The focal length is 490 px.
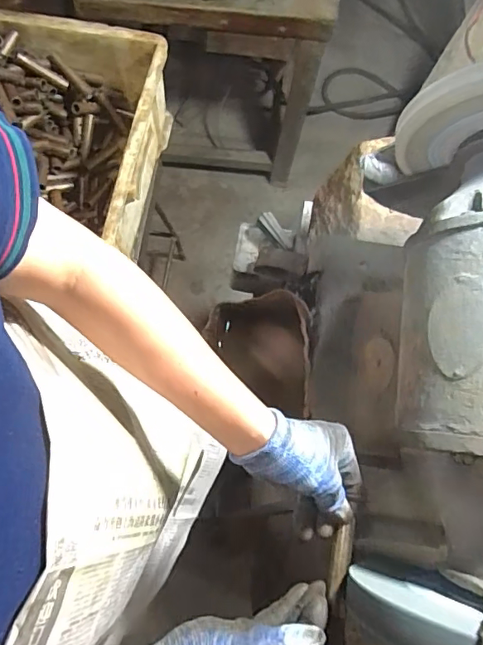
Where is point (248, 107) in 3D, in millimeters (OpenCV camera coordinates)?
(12, -708, 1582)

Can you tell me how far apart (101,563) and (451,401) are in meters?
0.274

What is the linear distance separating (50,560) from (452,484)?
28.3 centimetres

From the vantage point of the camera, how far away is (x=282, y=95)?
1.453 m

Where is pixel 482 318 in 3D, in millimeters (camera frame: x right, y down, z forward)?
(171, -4, 378)

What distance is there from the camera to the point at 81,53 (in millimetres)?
682

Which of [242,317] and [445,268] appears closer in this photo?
[445,268]

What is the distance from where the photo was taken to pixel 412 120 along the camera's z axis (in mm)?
463

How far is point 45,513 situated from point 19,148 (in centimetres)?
21.4

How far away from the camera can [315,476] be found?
1.311ft

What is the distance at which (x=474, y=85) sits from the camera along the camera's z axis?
0.415 meters

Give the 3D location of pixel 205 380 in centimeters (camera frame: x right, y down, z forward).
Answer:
(-3.2, 4.4, 38.4)

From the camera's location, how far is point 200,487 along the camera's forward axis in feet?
2.027

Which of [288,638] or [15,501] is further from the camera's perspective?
[288,638]

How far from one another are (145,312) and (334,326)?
327 millimetres

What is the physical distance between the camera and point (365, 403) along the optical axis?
1.875 feet

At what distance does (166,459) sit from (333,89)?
153.7 cm

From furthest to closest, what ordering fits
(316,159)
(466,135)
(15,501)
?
(316,159) → (466,135) → (15,501)

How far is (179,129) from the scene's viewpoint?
164.3 cm

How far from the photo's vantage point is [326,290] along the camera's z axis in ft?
2.129

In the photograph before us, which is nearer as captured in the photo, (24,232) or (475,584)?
(24,232)

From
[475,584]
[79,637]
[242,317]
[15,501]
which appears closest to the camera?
[15,501]

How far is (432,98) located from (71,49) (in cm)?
51.8
